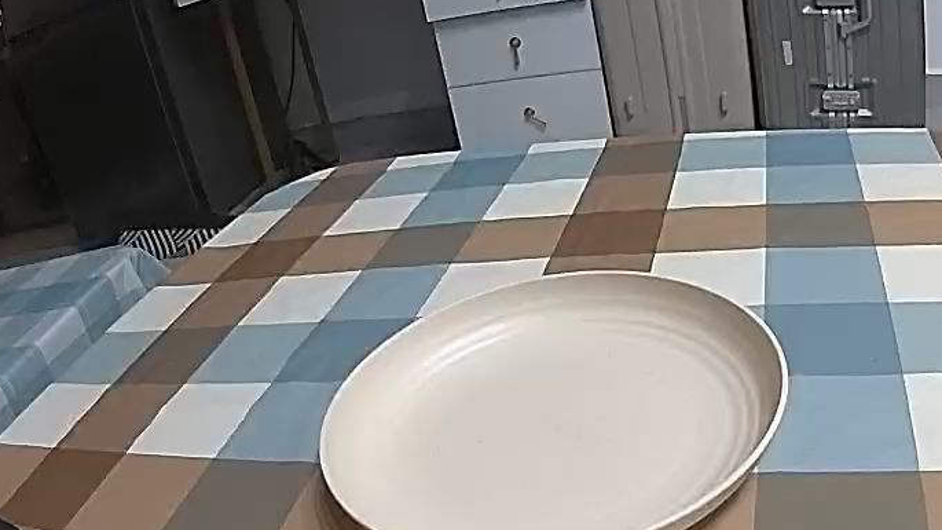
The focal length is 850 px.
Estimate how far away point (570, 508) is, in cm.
34.5
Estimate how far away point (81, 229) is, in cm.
233.5
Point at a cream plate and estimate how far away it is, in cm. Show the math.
Pixel: (554, 415)
Opposite edges: (328, 490), (786, 360)
Size in the image = √((786 - 328)² + (490 - 360)²) = 476 px
Real size ≈ 20.7 cm
Depth = focal length · real size / size in the image = 850 · 20.7 / 476 = 37.0 cm
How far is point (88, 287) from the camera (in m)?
0.965
